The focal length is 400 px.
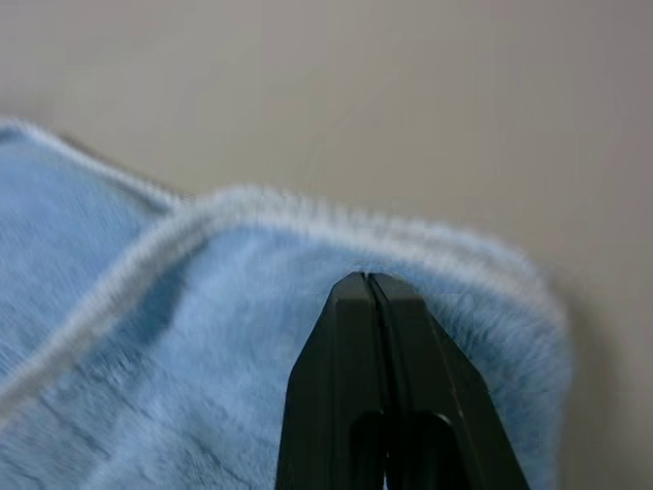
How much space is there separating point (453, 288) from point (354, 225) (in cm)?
3.0

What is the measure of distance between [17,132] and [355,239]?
158 millimetres

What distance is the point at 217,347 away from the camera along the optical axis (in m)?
0.102

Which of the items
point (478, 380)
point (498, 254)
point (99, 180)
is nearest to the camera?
point (478, 380)

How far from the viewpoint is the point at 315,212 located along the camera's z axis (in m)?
0.111

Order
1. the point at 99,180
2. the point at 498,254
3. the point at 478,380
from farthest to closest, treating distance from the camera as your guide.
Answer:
the point at 99,180 > the point at 498,254 > the point at 478,380

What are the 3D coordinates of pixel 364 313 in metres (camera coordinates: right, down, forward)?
(0.008, 0.013, 0.073)

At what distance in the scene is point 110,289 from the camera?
0.108 m

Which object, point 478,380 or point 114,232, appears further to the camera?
point 114,232

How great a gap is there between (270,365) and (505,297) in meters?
0.056

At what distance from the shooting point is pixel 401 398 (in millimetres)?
60

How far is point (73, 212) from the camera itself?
0.127 meters

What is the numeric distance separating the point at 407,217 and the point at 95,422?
0.098 meters

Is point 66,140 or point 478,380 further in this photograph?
point 66,140

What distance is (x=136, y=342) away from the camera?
0.107 m

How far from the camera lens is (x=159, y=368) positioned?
0.341 feet

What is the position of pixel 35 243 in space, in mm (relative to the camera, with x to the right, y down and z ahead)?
(-90, 0, 125)

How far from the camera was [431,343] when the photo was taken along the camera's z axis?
67 millimetres

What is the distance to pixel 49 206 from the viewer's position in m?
0.130

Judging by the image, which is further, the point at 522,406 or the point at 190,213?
the point at 190,213

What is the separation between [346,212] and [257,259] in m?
0.027

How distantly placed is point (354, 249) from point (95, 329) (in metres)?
0.072

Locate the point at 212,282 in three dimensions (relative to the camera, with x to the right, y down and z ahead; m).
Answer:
(-0.030, 0.010, 0.111)
